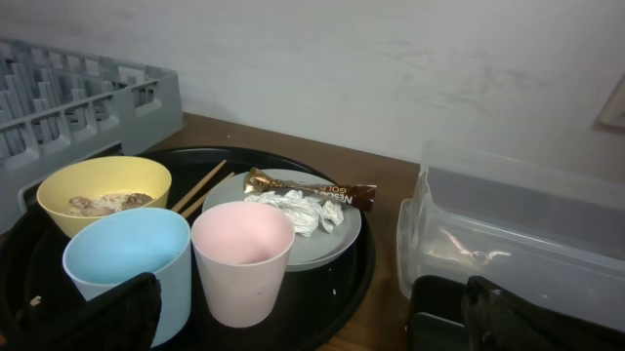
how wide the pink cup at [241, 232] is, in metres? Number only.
0.062
